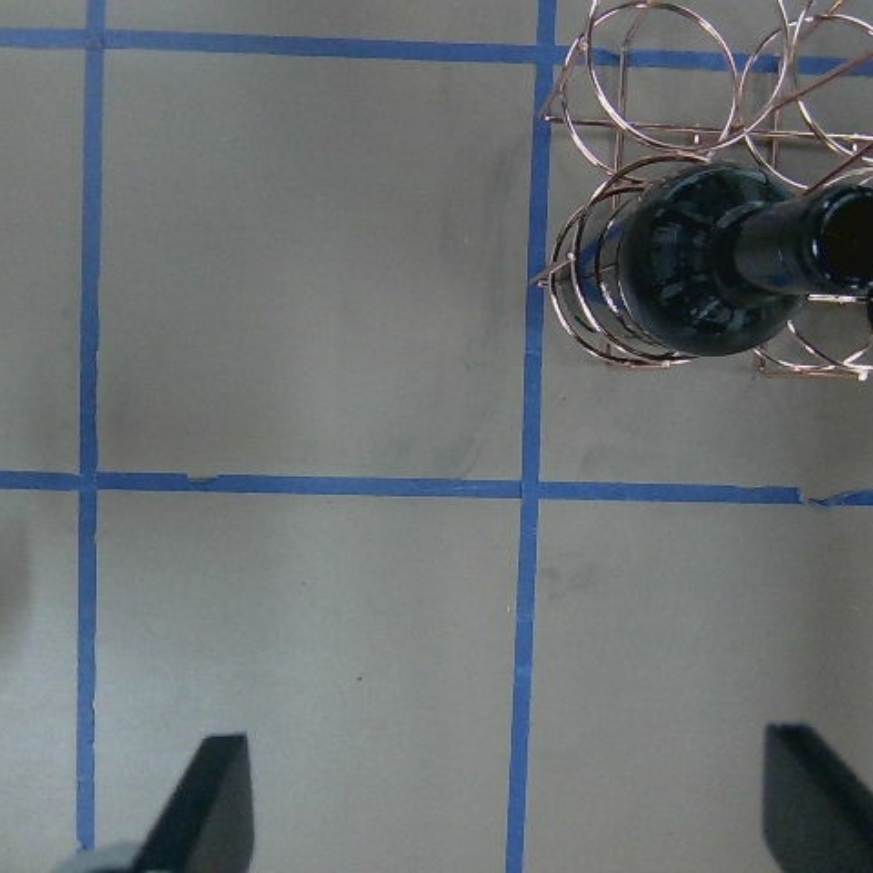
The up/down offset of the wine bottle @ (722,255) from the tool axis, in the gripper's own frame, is 10.6cm up.
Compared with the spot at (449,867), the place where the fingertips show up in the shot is higher.
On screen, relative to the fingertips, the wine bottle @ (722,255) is higher.
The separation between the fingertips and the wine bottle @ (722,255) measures 18.0cm.
